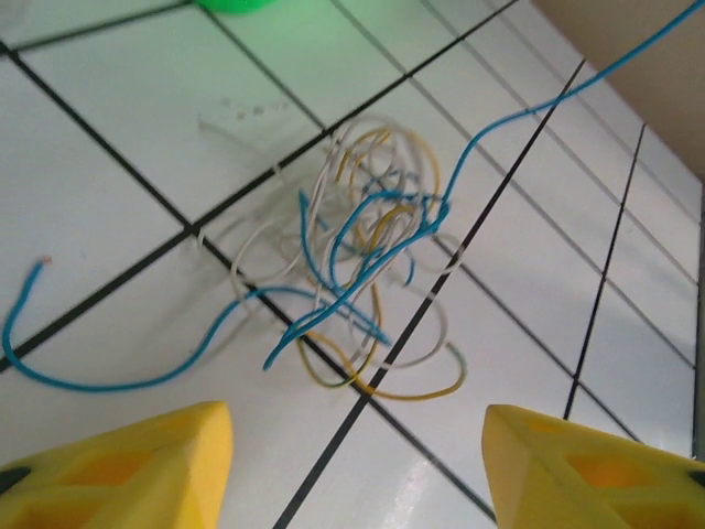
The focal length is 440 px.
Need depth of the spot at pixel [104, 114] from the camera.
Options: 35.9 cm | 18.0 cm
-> 18.0 cm
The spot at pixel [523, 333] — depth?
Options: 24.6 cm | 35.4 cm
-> 24.6 cm
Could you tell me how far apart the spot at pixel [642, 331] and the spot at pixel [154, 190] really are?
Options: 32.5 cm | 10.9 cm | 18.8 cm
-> 32.5 cm
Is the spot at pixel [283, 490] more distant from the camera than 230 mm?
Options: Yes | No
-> No
